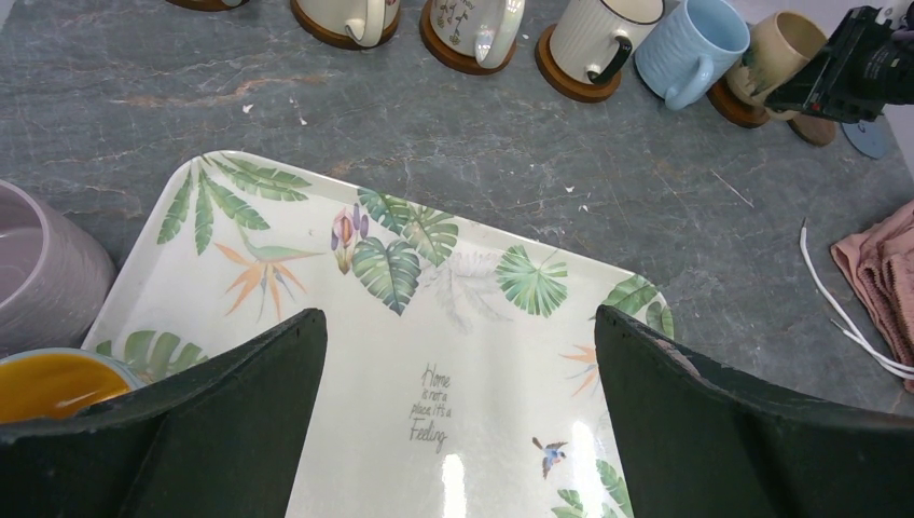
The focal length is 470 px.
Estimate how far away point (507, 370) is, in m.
0.38
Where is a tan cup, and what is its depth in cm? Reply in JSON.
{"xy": [788, 42], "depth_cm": 56.0}
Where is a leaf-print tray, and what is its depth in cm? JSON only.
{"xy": [461, 431], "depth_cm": 35.5}
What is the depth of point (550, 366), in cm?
39.8
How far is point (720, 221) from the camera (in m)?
0.54
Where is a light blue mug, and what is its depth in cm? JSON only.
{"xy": [696, 43], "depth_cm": 50.4}
